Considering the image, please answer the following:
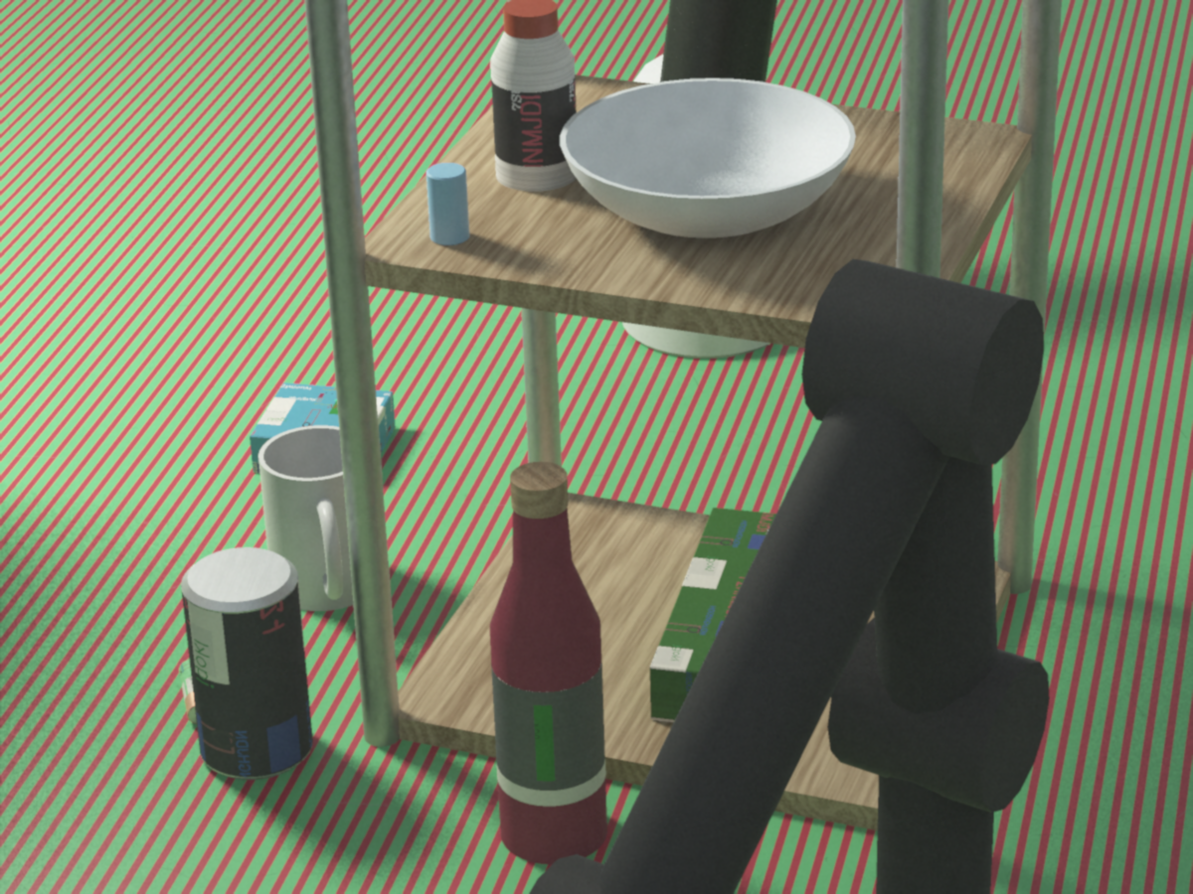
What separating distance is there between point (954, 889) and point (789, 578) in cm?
24.2

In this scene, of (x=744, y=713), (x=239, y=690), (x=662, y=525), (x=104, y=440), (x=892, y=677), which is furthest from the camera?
(x=104, y=440)

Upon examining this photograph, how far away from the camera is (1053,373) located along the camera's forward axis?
83.87 inches

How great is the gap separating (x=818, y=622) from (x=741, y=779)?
76 millimetres

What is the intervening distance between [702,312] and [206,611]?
0.340m

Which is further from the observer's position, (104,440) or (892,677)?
(104,440)

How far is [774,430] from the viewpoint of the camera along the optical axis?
2070 mm

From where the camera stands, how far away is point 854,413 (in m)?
1.291

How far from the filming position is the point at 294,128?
2547mm

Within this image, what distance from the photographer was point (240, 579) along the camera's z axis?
5.548ft

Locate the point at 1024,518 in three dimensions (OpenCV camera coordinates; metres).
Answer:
(0.265, 0.044, 1.854)

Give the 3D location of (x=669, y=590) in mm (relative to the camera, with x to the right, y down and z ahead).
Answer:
(45, 89, 1867)

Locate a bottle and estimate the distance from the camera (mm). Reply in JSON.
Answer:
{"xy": [547, 683], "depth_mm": 1595}

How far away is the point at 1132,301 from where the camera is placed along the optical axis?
2.225 metres

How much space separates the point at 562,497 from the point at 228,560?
245 millimetres

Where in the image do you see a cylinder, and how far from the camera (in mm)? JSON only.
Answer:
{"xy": [447, 204], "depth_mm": 1607}

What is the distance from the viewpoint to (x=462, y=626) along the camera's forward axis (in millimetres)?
1838

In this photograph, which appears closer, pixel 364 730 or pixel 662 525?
pixel 364 730

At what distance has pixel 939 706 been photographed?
1392mm
